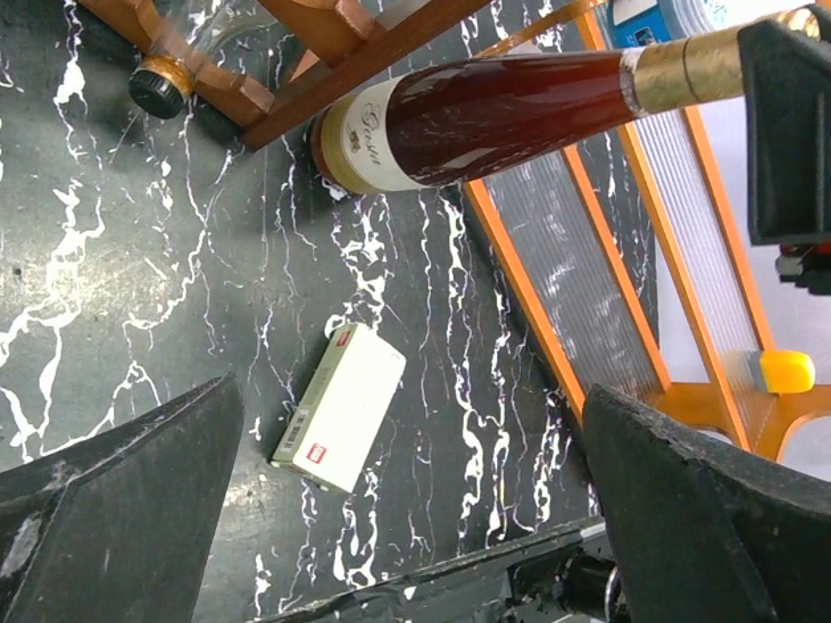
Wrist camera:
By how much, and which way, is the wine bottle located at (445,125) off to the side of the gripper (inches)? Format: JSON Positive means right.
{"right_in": 0.8}
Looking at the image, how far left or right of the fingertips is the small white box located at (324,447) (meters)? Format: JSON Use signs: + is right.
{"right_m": -0.062}
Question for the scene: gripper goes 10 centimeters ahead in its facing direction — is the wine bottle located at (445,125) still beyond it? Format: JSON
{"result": true}
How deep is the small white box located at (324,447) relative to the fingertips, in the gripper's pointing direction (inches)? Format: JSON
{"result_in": 4.2}
